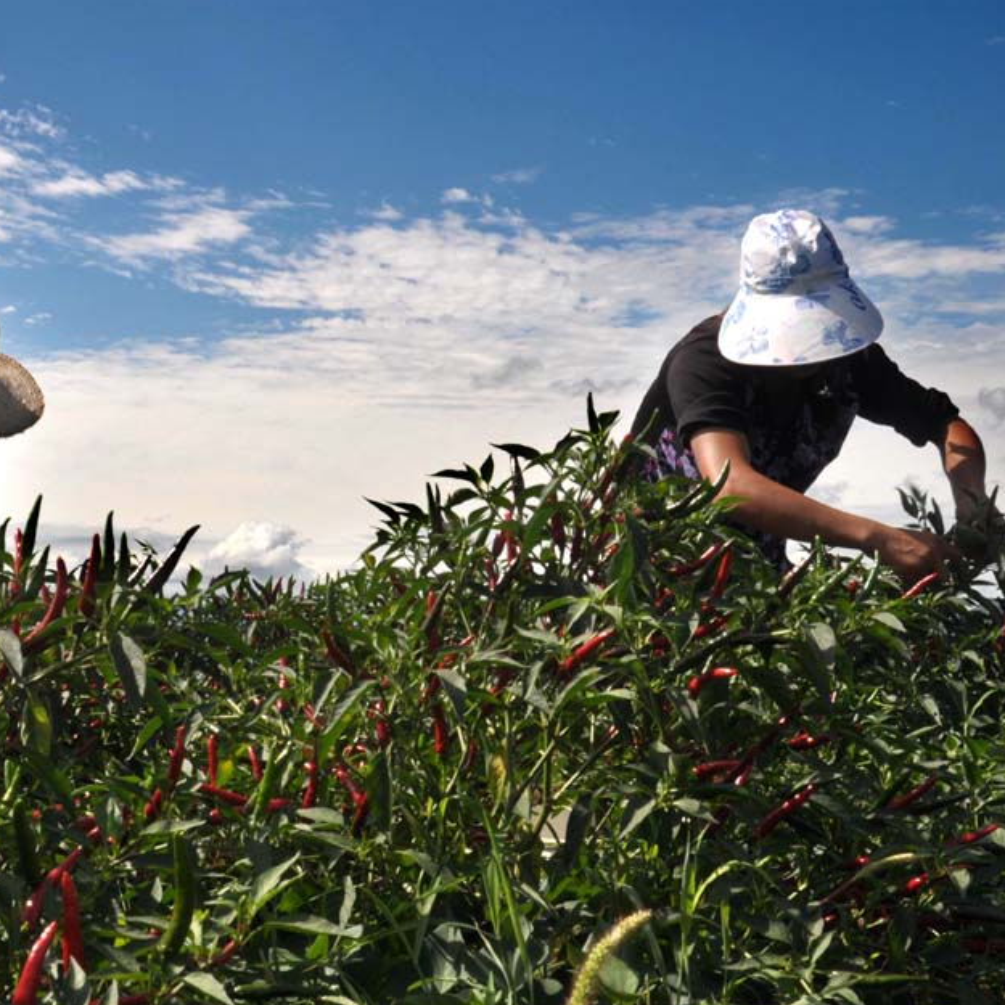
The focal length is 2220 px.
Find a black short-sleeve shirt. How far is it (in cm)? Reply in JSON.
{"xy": [779, 406], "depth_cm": 355.5}
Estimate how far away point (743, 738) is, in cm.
231.9
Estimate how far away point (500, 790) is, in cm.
223.8
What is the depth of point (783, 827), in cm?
227.5
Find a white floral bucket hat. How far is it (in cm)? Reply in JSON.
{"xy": [795, 296], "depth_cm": 345.9}
